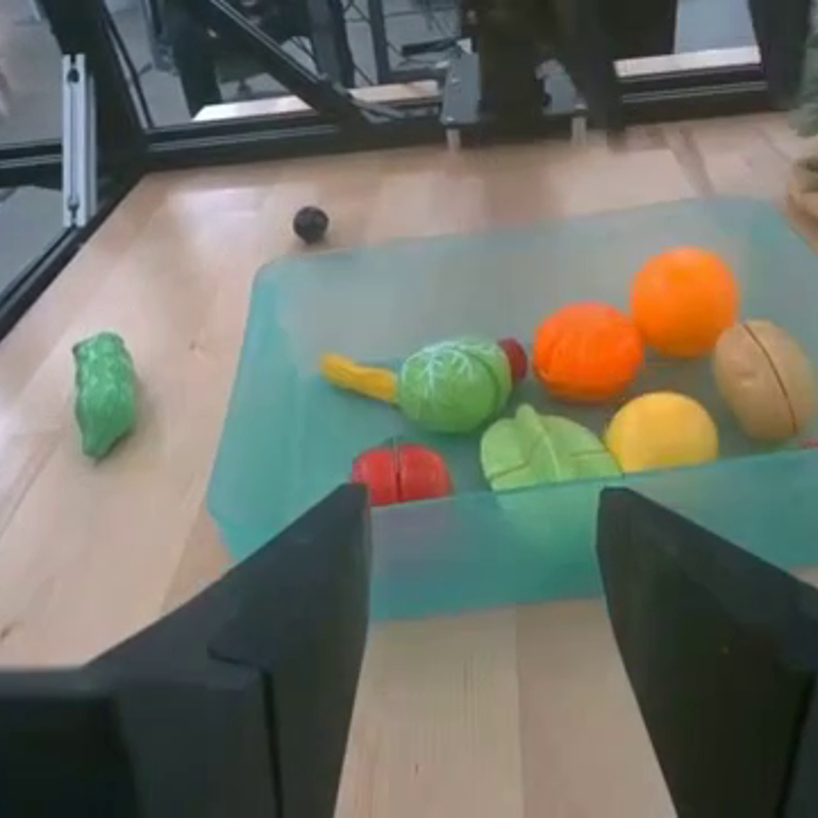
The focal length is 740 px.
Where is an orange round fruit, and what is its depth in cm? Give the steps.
Pixel: (687, 298)
Edge pixels: (685, 246), (685, 357)
Span in the image = 357 - 246 = 111 px
Actual span ≈ 5.5 cm
Depth = focal length × actual span / span in the image = 740 × 5.5 / 111 = 36.7 cm
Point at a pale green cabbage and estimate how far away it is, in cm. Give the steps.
Pixel: (453, 385)
Edge pixels: (396, 386), (510, 386)
Span in the image = 510 - 396 = 114 px
Actual span ≈ 5.2 cm
Depth = focal length × actual span / span in the image = 740 × 5.2 / 114 = 33.8 cm
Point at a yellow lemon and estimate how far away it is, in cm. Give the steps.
Pixel: (664, 428)
Edge pixels: (602, 437), (715, 423)
Span in the image = √((715 - 602)² + (437 - 423)²) = 114 px
Actual span ≈ 4.4 cm
Depth = focal length × actual span / span in the image = 740 × 4.4 / 114 = 28.6 cm
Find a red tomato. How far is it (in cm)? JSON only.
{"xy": [398, 469], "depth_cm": 28.4}
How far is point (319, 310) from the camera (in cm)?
38.6
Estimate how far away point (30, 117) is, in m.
3.425
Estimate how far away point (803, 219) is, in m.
0.474
